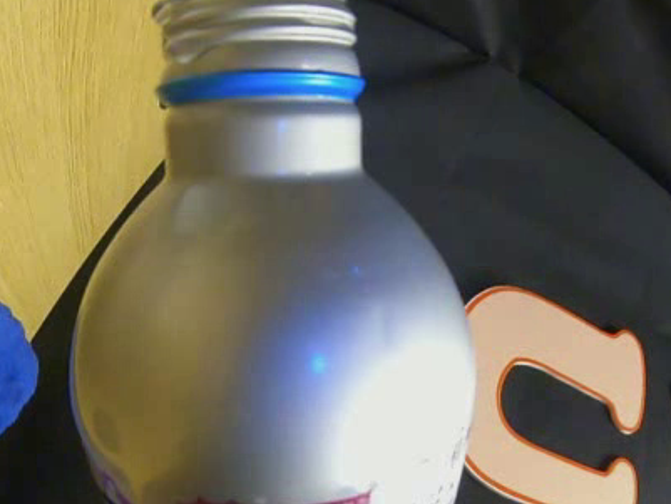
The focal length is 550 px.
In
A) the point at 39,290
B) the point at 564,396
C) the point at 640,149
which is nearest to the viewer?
the point at 39,290

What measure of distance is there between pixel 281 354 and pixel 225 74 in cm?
4.4

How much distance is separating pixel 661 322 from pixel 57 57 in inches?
37.91

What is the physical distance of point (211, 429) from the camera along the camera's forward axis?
6.0 centimetres

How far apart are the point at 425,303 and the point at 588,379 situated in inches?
28.75

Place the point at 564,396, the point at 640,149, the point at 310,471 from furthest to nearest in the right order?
the point at 640,149
the point at 564,396
the point at 310,471

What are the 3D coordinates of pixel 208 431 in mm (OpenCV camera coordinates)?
(-15, 24, 60)

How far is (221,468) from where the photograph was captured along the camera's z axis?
60mm

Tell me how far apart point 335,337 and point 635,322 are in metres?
0.907

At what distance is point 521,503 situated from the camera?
55.4 centimetres

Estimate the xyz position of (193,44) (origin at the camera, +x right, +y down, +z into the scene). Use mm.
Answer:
(-19, -35, 72)

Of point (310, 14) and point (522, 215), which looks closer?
point (310, 14)

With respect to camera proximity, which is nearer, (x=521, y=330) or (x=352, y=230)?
(x=352, y=230)

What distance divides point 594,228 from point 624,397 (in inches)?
12.54

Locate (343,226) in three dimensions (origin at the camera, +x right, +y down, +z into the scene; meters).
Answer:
(0.001, -0.004, 0.074)

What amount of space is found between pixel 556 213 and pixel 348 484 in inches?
33.89

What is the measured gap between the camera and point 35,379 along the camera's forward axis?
388mm

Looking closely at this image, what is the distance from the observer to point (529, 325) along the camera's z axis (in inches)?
27.70

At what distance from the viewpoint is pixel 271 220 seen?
7.1 cm

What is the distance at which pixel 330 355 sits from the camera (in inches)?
2.52

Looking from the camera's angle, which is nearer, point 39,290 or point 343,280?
point 343,280

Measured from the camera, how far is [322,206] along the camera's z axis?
7.4 centimetres

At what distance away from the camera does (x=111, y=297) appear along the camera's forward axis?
71 millimetres
